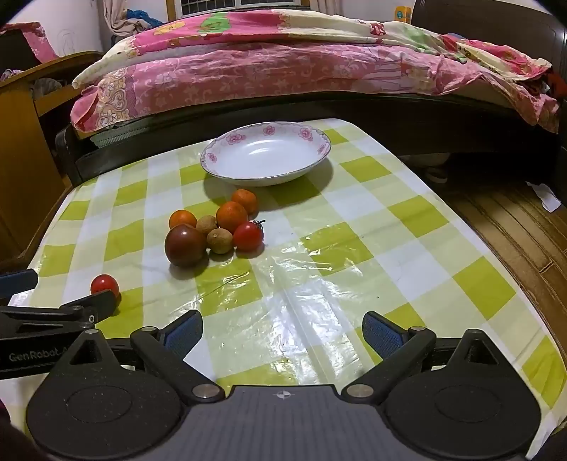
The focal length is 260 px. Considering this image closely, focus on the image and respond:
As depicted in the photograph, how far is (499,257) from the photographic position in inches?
21.42

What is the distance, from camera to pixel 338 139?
0.41 m

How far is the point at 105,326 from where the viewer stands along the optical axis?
194 millimetres

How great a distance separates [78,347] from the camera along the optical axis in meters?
0.06

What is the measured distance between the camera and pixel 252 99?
0.41 metres

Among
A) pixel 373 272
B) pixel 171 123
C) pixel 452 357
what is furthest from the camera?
pixel 171 123

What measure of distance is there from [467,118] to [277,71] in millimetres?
535

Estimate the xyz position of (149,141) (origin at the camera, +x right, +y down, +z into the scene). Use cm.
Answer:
(-24.6, -19.4, 39.8)

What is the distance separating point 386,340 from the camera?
0.10 meters

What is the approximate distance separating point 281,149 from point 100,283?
0.31m

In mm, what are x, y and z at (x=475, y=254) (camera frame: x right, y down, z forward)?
(197, 5, 221)

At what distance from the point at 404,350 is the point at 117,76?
0.56 meters

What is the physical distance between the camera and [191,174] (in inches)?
14.50

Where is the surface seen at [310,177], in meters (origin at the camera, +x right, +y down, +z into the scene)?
(0.033, -0.096, 0.337)

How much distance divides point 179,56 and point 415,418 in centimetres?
54.6

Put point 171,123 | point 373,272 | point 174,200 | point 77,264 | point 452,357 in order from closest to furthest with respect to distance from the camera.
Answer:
point 452,357 < point 373,272 < point 77,264 < point 174,200 < point 171,123

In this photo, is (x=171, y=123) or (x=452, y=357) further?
(x=171, y=123)

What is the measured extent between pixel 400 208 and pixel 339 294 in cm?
13.8

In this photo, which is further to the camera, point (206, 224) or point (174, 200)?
point (174, 200)

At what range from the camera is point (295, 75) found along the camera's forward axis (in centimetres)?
40.2

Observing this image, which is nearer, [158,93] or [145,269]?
[145,269]

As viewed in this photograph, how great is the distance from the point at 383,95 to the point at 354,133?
0.15 m

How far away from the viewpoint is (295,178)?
13.25 inches
